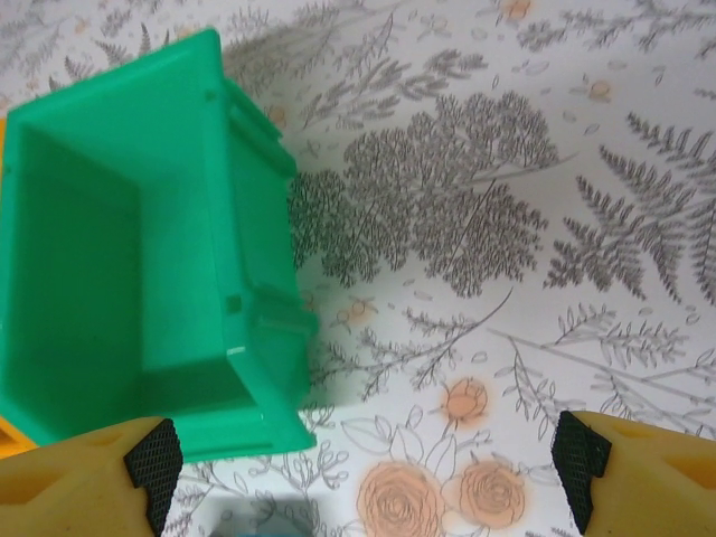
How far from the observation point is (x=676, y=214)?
0.615ft

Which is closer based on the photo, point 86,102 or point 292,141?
point 86,102

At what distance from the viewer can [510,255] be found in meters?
0.205

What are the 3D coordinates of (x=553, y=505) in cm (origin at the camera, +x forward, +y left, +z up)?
(17.8, -7.9, -9.8)

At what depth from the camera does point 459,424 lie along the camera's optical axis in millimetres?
195

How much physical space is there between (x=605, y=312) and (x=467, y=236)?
0.227ft

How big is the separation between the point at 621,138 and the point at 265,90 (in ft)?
0.656

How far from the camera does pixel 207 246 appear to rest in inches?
9.99

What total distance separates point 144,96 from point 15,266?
98mm

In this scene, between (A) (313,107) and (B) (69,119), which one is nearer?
(B) (69,119)

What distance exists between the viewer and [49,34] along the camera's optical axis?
0.350 m

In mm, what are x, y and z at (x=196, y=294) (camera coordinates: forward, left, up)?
(249, 94, -15)

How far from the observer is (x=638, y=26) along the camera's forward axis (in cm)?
21.0

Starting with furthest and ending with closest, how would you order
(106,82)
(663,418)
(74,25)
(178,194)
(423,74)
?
(74,25)
(178,194)
(423,74)
(106,82)
(663,418)

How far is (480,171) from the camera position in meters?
0.218

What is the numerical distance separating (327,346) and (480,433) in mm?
83

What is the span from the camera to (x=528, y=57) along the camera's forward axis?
0.734 ft

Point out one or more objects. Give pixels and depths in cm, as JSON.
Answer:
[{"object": "green bin", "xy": [101, 269], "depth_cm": 23.8}]
